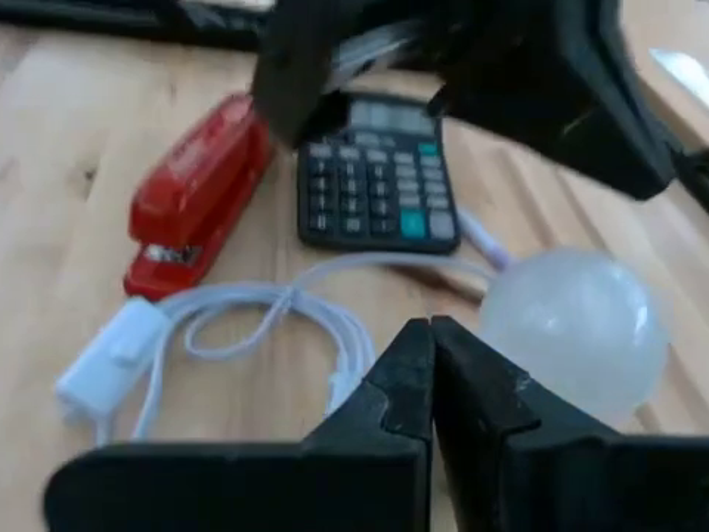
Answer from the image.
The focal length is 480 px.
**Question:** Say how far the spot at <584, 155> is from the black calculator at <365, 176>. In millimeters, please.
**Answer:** It's about 223mm.

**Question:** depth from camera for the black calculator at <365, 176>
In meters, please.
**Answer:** About 0.363m from the camera.

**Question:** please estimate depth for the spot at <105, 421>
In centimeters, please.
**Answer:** The spot at <105, 421> sits about 23.5cm away.

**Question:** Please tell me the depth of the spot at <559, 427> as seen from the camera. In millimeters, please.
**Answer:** Maybe 59mm.

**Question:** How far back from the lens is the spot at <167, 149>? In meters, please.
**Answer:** The camera is 0.385m from the spot at <167, 149>.

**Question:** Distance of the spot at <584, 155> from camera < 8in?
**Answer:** yes

